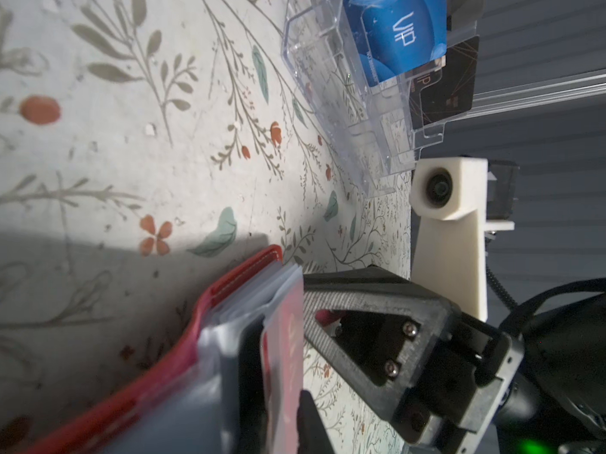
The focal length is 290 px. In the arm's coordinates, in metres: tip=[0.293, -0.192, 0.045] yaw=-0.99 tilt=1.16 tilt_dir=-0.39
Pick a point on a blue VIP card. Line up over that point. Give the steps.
Blue VIP card: pixel (395, 13)
Where the gripper would land: (210, 387)
Error right in the image ≈ 0.091 m
Error up in the image ≈ 0.186 m
Image right, in the arm's axes = (cos(yaw), sin(yaw)) = (cos(-0.99), sin(-0.99)) = (0.549, -0.836)
Image up, in the arm's axes = (-sin(yaw), cos(yaw)) = (0.836, 0.549)
Move = error right · image right + error up · image up = 0.091 · (0.549, -0.836) + 0.186 · (0.836, 0.549) = (0.205, 0.026) m
Target = tip + move = (0.293, -0.192) + (0.205, 0.026) = (0.498, -0.166) m
Length of the move = √(0.205² + 0.026²) = 0.207 m
Lined up to begin with (within 0.02 m)? 0.207 ≥ 0.02, so no
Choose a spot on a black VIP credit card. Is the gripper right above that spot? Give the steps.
Black VIP credit card: pixel (438, 101)
Where the gripper would land: (210, 387)
Error right in the image ≈ 0.205 m
Error up in the image ≈ 0.183 m
Image right, in the arm's axes = (cos(yaw), sin(yaw)) = (cos(-0.99), sin(-0.99)) = (0.549, -0.836)
Image up, in the arm's axes = (-sin(yaw), cos(yaw)) = (0.836, 0.549)
Move = error right · image right + error up · image up = 0.205 · (0.549, -0.836) + 0.183 · (0.836, 0.549) = (0.266, -0.071) m
Target = tip + move = (0.293, -0.192) + (0.266, -0.071) = (0.559, -0.263) m
Length of the move = √(0.266² + (-0.071)²) = 0.275 m
Lined up (within 0.02 m)? 0.275 ≥ 0.02, so no
